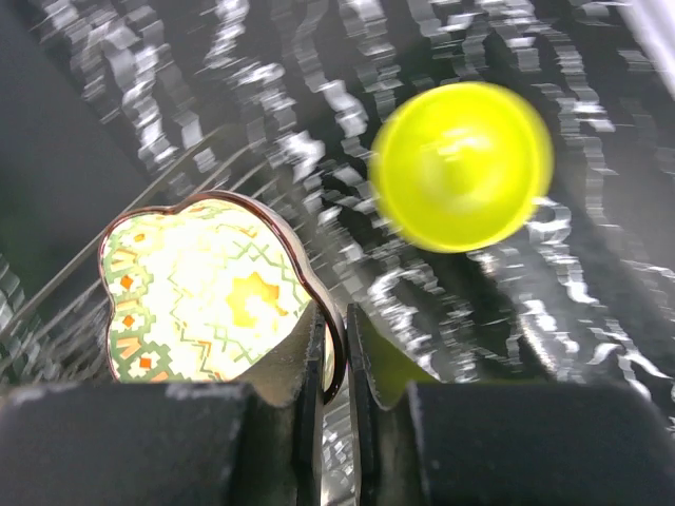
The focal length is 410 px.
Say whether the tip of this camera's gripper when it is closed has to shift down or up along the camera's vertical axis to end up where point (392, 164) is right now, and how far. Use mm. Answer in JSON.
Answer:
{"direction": "up", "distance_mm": 88}

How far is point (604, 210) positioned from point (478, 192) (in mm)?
94

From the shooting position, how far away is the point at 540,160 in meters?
0.29

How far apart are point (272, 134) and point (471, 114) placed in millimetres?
176

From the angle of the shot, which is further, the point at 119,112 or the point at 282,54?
the point at 119,112

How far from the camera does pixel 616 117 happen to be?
0.30m

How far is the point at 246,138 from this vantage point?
0.39 m

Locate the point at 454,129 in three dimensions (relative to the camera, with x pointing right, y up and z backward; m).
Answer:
(0.085, 0.097, -0.312)

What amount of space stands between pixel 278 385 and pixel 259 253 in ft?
0.25

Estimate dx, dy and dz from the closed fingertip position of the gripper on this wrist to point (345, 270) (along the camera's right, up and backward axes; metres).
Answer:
(0.005, 0.008, -0.223)

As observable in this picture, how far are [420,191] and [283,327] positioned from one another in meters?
0.20

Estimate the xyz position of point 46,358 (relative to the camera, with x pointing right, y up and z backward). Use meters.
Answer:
(-0.360, -0.124, -0.498)

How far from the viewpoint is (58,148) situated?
45.4cm

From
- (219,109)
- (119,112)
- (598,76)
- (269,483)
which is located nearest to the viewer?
(269,483)

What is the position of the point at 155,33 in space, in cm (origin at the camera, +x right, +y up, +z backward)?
(-18.3, 22.1, -40.1)

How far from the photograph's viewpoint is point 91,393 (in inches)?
1.31

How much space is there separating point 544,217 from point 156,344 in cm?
28.7

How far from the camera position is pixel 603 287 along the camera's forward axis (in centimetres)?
31.2

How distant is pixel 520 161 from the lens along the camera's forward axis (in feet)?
0.97

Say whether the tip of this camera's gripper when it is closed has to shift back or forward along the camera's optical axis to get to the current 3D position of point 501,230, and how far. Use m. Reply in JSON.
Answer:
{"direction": "forward", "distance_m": 0.137}

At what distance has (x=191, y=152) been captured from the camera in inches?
15.93

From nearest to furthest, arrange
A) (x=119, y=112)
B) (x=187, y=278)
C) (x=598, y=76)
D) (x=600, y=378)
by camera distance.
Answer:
(x=187, y=278) → (x=598, y=76) → (x=600, y=378) → (x=119, y=112)

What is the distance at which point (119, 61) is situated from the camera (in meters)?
0.42

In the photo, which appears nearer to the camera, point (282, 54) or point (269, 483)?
point (269, 483)

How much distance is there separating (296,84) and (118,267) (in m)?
0.27

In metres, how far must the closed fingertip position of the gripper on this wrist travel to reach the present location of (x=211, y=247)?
0.05

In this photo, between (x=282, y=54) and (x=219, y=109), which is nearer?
(x=282, y=54)
